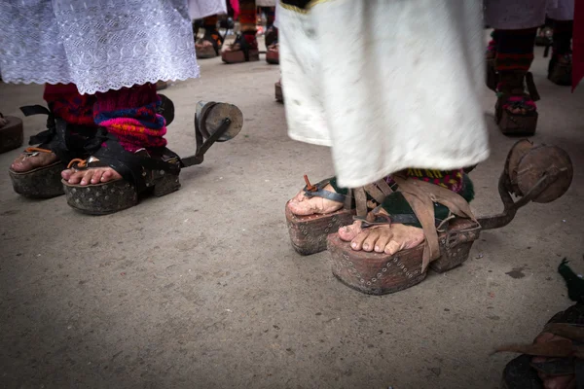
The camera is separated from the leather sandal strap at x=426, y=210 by 976 millimeters.
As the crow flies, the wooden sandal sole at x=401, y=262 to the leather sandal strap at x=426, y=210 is 94 millimeters.
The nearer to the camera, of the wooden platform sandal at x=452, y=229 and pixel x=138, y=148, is the wooden platform sandal at x=452, y=229.
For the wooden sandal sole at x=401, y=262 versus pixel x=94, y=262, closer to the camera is the wooden sandal sole at x=401, y=262.
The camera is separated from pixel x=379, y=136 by 858 millimeters.
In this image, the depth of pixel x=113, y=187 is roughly 1295 millimeters.
